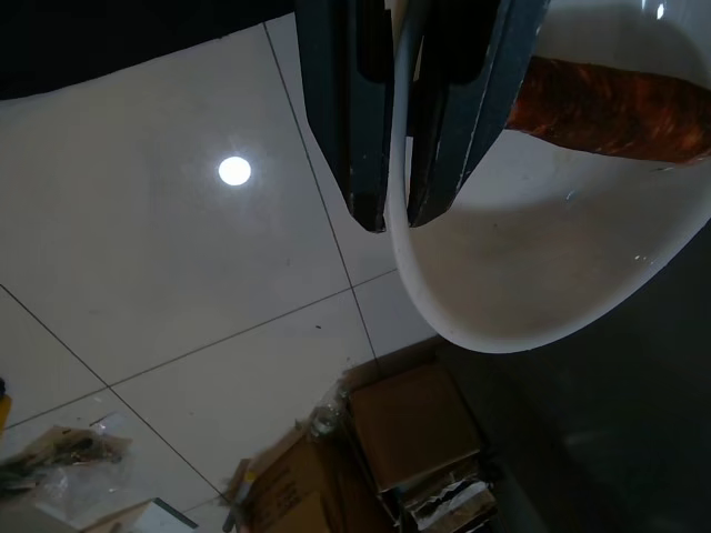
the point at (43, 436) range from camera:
867 mm
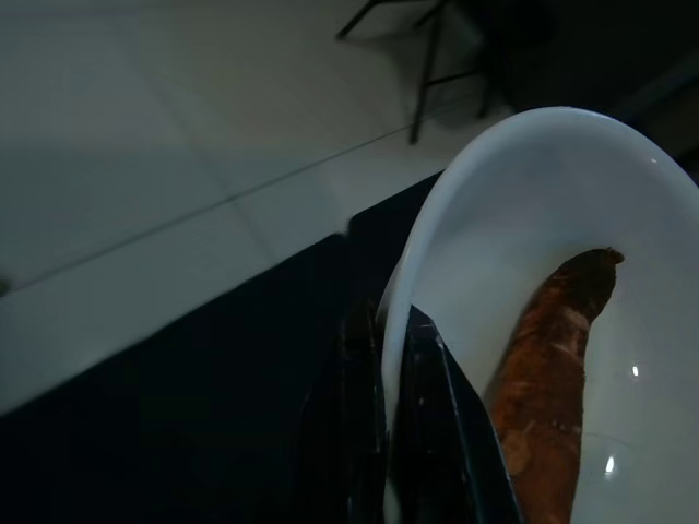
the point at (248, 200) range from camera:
1061 mm
